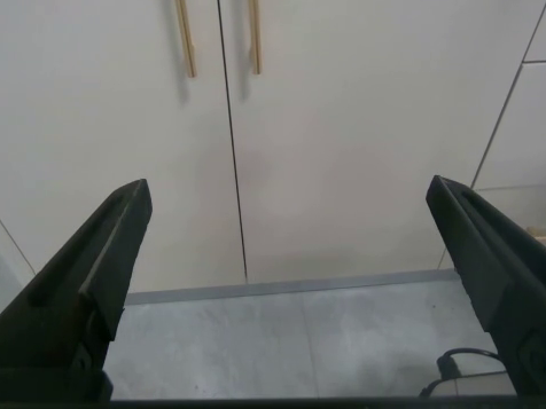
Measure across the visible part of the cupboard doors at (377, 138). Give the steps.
True size ≈ 40.1 cm
Opposite edges: (235, 138), (488, 138)
Apparent size = 488 - 235 = 253 px
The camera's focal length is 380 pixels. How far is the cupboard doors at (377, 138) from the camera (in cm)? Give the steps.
Distance from the camera = focal length * true size / apparent size = 380 * 40.1 / 253 = 60.2 cm
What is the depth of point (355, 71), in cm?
50.5
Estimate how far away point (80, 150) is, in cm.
54.2
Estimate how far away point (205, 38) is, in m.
0.46
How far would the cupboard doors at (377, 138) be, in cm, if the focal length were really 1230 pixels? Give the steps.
Distance from the camera = focal length * true size / apparent size = 1230 * 40.1 / 253 = 195.0 cm
